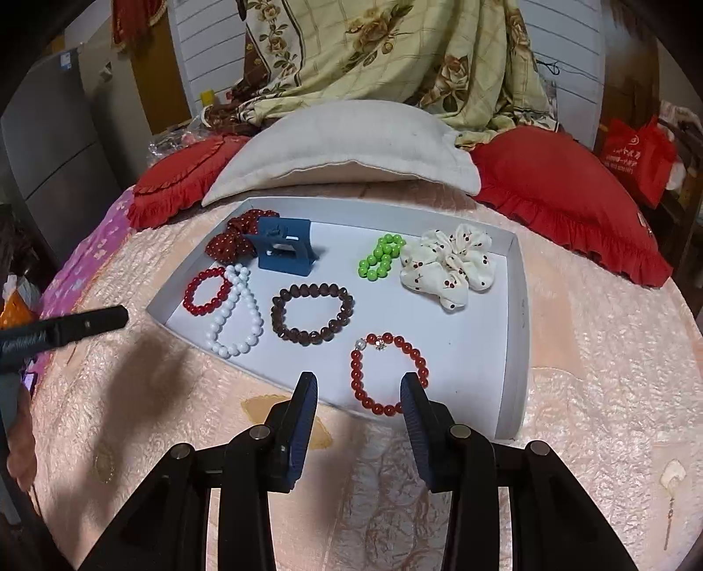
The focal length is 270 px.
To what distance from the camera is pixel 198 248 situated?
0.922ft

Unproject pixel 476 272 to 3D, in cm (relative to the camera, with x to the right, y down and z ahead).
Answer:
(11.2, -3.5, 22.8)

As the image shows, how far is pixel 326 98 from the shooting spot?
24.53 inches

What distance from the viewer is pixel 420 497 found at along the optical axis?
13.7cm

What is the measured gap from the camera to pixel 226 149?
0.421 meters

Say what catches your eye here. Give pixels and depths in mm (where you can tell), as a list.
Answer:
- white tray [505, 374]: 176 mm
- smaller red bracelet [207, 292]

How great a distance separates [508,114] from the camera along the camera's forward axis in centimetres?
60.1

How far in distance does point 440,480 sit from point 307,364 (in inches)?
6.05

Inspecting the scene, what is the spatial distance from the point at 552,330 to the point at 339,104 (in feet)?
1.431

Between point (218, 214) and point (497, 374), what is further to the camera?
point (218, 214)

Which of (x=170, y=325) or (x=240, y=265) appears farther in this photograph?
(x=240, y=265)

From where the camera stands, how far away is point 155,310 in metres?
0.233

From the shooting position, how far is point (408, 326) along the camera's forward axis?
217 millimetres

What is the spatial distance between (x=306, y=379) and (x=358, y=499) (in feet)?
0.320

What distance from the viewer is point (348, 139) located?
299mm

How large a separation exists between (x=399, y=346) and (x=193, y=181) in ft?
1.469

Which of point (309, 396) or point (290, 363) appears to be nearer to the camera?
point (309, 396)

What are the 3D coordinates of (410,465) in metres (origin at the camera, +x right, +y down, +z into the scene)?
(0.036, 0.099, 0.151)
